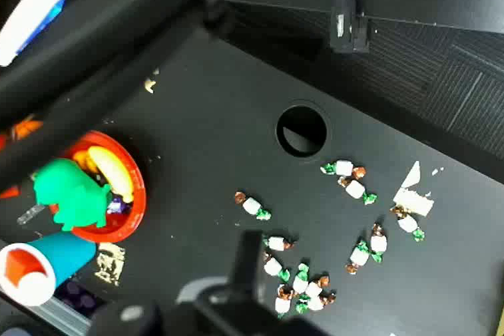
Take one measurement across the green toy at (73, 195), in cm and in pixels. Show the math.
Real size ≈ 7.8 cm
Endpoints: (56, 222), (87, 174)
Size in pixels = √((87 - 56)² + (222 - 174)²) = 57 px
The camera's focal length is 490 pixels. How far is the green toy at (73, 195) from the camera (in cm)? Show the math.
Distance from the camera = focal length · real size / size in pixels = 490 · 7.8 / 57 = 67.1 cm
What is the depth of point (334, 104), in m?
0.659
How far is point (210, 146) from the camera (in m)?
0.717
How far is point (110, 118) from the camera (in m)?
0.742
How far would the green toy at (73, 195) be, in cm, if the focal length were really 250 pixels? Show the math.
Distance from the camera = focal length · real size / size in pixels = 250 · 7.8 / 57 = 34.2 cm
